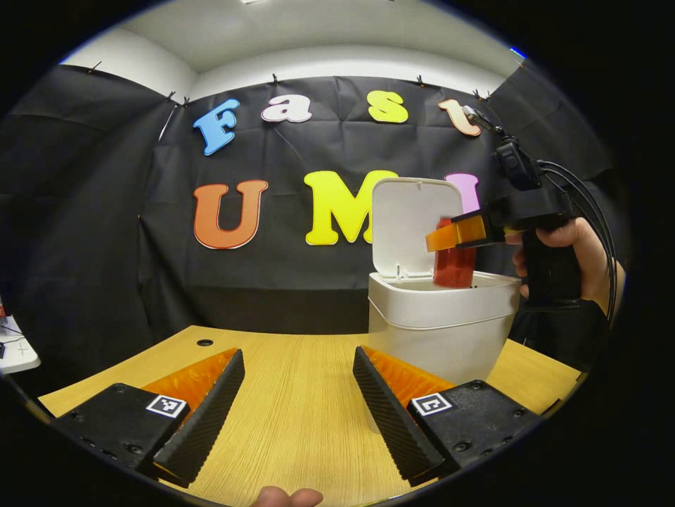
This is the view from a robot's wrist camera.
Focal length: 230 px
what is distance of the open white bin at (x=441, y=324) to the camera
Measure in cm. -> About 21 cm
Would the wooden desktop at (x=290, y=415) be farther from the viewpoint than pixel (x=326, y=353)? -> No
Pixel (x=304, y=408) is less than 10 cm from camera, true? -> No
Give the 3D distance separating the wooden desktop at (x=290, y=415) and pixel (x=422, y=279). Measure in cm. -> About 37 cm
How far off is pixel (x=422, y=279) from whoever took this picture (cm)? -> About 40 cm
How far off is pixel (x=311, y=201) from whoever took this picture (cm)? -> About 80 cm
